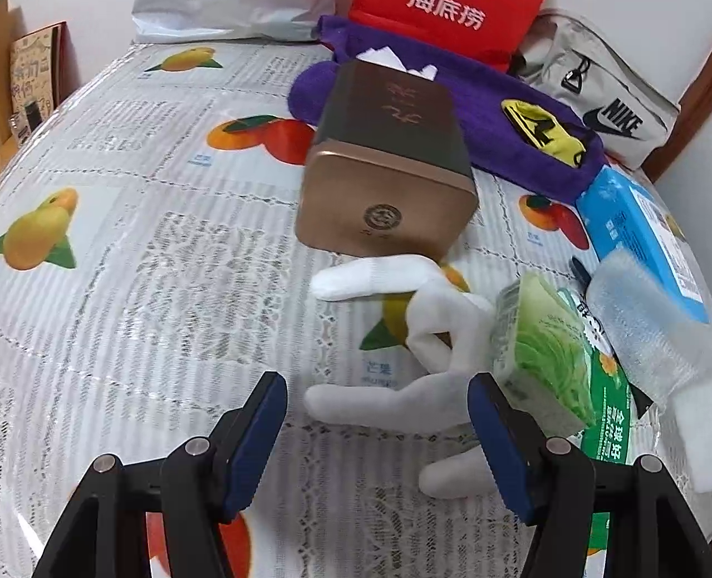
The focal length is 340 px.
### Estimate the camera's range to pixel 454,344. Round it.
14 cm.

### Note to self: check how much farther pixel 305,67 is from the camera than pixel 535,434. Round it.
22 cm.

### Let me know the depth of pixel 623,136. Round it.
38 cm.

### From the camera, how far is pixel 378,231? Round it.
17 cm.

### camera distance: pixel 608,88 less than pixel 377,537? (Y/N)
N.

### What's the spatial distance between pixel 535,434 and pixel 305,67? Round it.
36 cm.

